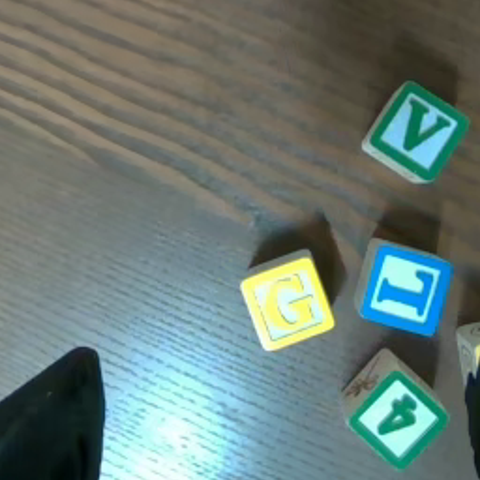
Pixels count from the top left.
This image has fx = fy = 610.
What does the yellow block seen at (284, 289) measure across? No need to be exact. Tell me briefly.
0.03m or so.

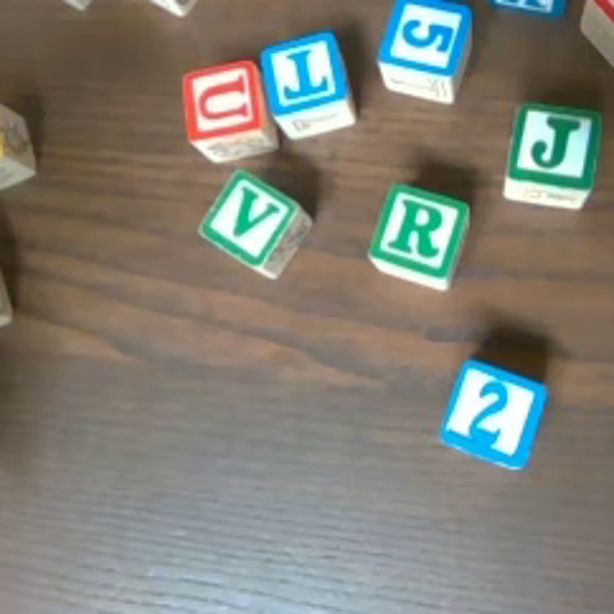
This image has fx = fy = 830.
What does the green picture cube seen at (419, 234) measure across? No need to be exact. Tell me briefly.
0.03m or so.

